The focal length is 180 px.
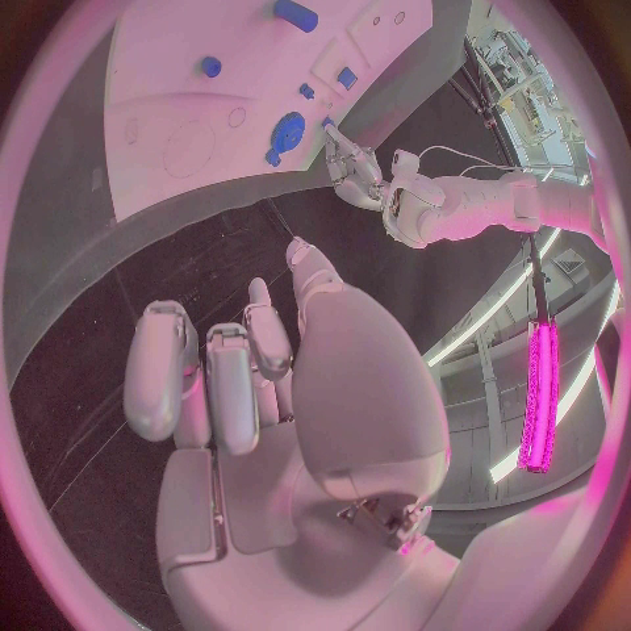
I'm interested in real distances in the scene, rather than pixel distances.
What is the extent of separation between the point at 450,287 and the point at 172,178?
4.277 ft

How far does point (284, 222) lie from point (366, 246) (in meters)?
0.49

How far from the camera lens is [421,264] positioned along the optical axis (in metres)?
0.91

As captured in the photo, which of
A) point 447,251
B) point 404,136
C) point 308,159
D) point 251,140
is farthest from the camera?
point 447,251

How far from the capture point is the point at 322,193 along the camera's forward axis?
0.90 m

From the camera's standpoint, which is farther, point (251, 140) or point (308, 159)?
point (308, 159)

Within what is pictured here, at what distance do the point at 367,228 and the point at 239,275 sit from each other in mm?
701

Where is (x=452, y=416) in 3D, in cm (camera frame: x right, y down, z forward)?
(226.9, 127.9, 209.2)

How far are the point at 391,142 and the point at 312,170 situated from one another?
45.6 centimetres

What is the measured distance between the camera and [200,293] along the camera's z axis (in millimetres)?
644

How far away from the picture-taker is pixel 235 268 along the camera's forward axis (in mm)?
747

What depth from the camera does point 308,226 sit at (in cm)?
97.7

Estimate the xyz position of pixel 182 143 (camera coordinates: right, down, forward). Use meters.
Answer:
(-0.134, -0.144, 0.124)

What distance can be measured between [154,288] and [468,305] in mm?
1738

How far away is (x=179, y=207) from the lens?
0.19 m

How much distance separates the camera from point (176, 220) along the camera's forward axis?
0.679 feet

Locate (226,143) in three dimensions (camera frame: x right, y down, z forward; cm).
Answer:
(-10.5, -17.4, 17.1)

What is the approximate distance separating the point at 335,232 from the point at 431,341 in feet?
2.88

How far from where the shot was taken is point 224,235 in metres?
0.75

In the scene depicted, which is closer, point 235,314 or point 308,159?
point 308,159

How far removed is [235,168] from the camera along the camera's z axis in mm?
223

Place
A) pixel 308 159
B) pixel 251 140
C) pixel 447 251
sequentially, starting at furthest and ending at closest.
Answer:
1. pixel 447 251
2. pixel 308 159
3. pixel 251 140

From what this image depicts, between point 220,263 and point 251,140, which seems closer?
point 251,140
